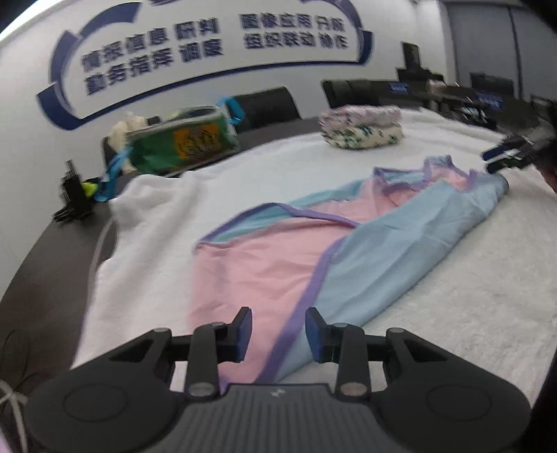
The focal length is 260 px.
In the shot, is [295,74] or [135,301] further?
[295,74]

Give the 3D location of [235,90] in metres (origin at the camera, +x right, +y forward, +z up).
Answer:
(-0.437, 2.264, 1.651)

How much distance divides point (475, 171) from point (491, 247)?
0.208 meters

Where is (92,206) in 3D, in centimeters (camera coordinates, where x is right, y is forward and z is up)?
(-53.9, 59.8, 13.2)

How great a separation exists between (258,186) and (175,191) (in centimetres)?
14.4

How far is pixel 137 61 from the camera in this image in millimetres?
1670

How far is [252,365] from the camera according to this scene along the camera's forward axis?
0.157 m

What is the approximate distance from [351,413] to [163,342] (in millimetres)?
66

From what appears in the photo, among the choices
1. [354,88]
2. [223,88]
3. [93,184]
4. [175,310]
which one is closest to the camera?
[175,310]

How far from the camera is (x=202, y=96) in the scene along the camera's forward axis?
2149 mm

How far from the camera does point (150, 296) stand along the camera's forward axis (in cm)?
23.6

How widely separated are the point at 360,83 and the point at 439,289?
2069 millimetres

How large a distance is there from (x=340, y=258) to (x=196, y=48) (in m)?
2.714

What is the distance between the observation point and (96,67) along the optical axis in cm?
148.6

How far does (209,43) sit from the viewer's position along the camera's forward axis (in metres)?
1.876

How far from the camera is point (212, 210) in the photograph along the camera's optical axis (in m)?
0.378

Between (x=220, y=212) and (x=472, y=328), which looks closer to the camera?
(x=472, y=328)

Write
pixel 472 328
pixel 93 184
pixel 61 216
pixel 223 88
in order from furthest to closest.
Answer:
1. pixel 223 88
2. pixel 93 184
3. pixel 61 216
4. pixel 472 328

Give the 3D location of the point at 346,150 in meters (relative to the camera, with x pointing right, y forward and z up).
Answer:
(0.152, 0.534, 0.226)

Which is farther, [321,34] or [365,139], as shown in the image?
[321,34]

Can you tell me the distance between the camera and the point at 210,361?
72 mm

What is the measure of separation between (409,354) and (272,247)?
21.1 centimetres

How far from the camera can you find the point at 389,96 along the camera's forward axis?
8.161 ft
